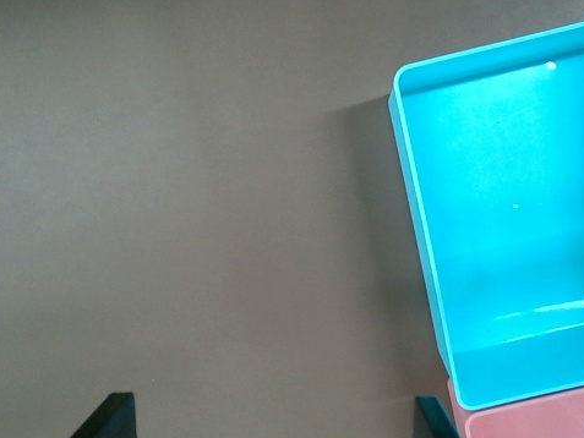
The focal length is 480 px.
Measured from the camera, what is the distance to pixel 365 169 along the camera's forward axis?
510mm

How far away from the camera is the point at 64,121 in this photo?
1.703ft

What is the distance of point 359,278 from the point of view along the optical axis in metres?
0.524

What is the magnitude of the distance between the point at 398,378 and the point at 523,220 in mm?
226

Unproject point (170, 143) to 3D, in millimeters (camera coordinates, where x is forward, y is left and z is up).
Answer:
(516, 130, 80)

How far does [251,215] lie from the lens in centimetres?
52.1

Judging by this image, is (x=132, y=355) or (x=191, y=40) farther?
(x=132, y=355)

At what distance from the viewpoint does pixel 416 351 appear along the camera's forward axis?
53.1 centimetres

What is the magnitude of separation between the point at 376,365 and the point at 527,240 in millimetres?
219

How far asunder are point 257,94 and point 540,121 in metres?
0.302

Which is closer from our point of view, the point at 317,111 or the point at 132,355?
the point at 317,111

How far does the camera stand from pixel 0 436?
56.8cm

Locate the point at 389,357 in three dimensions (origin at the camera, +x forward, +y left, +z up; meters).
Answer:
(0.533, -0.112, -0.159)

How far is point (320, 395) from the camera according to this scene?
543 millimetres

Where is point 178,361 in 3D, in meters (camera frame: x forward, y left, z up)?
(0.546, 0.131, -0.165)

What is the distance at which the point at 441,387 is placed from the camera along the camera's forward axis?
0.535m

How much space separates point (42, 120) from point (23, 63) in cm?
6.1

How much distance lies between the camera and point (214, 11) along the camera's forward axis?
49.8cm

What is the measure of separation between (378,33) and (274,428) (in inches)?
18.00

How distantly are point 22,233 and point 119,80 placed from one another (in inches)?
7.97
